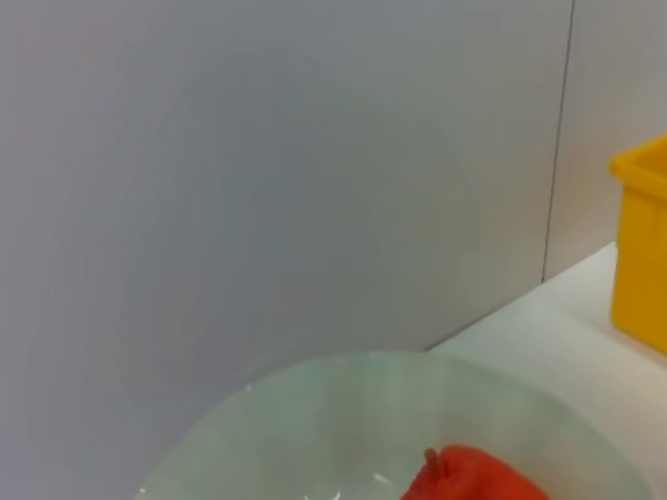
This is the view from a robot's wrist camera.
Find the real distance, not the image one, between the plain grey panelled wall at (247, 145) and the surface at (548, 383).
about 234 millimetres
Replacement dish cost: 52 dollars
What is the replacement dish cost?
52 dollars
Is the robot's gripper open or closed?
No gripper is visible
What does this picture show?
It shows a pale round dish holding a red item, with a yellow container off to the right on a white surface beside a plain wall.
distance from camera to the plain grey panelled wall at (247, 145)?
about 383 millimetres
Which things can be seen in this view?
A pale bowl or plate, a red object in it, a yellow container, a white surface and a plain grey-white wall.
The surface at (648, 365) vs the surface at (517, 413): is the first one nearer the camera?
no
From the surface at (223, 134), how far is the surface at (303, 448)?
about 165 millimetres
